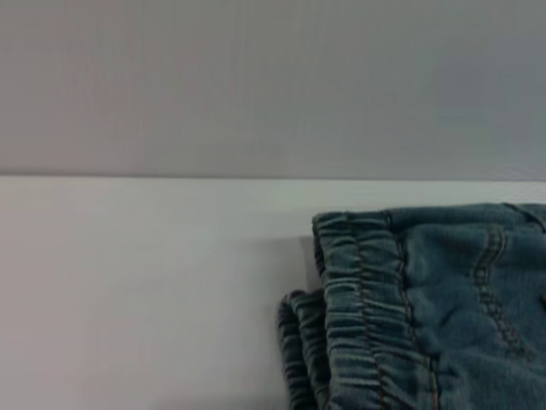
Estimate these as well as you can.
**Question:** For this image, determine the depth of the point at (295, 172).
[A] 42 inches [B] 8 inches [C] 14 inches [D] 25 inches
**Answer:** [C]

**Question:** Estimate the distance between the camera and the point at (87, 67).
[A] 6 inches [B] 12 inches
**Answer:** [B]

**Question:** Please tell me whether the point at (407, 155) or the point at (321, 73) is farther from the camera.
[A] the point at (321, 73) [B] the point at (407, 155)
**Answer:** [B]

**Question:** how far away is the point at (407, 155) from the point at (87, 67)
[A] 8 inches [B] 5 inches [C] 1 inch [D] 2 inches
**Answer:** [A]

**Question:** Can you tell how far the point at (126, 47) is from the camera?
[A] 11 inches [B] 21 inches
**Answer:** [A]

**Question:** Straight-line distance, the point at (321, 73) to the point at (235, 279)?
[A] 5 inches [B] 3 inches
**Answer:** [A]

**Question:** What's the depth of the point at (235, 279) in this frame?
[A] 12 inches [B] 8 inches
**Answer:** [A]

**Question:** Please report the distance between the lens and the point at (71, 213).
[A] 6 inches [B] 13 inches [C] 25 inches
**Answer:** [B]

